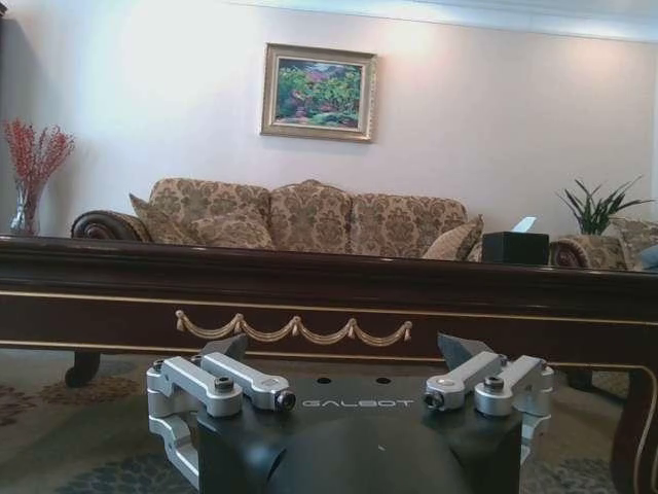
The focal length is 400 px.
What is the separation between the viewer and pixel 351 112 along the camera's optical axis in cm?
296.5

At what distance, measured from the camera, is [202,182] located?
8.573 ft

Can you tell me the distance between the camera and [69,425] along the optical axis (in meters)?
1.10

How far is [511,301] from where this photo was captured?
2.729 ft

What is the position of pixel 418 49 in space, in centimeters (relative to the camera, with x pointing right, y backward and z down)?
(70.5, -301.3, -150.0)

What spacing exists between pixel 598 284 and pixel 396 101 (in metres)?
2.46

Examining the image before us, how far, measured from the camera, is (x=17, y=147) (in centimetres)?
256.2

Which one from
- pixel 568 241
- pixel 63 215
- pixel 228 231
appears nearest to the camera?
pixel 568 241

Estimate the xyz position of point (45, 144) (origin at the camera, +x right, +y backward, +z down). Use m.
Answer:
(-1.903, -2.721, -0.716)

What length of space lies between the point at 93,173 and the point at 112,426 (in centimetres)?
225.7

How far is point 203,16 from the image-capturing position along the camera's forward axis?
2.90 metres

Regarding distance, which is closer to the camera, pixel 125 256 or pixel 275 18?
pixel 125 256

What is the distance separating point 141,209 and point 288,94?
4.703 ft

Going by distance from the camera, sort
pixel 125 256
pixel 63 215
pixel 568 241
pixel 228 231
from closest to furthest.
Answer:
1. pixel 125 256
2. pixel 568 241
3. pixel 228 231
4. pixel 63 215

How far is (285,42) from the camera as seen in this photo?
115.77 inches

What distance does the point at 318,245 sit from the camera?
2.52m

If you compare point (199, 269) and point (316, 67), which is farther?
point (316, 67)

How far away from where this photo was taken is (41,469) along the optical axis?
88.2 cm

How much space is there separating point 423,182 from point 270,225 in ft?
3.93

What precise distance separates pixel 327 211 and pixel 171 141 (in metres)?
1.25

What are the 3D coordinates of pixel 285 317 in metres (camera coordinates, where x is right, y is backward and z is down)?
(-0.079, -0.800, 0.134)

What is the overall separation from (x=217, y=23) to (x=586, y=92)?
2.85 metres

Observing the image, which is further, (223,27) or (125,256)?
(223,27)
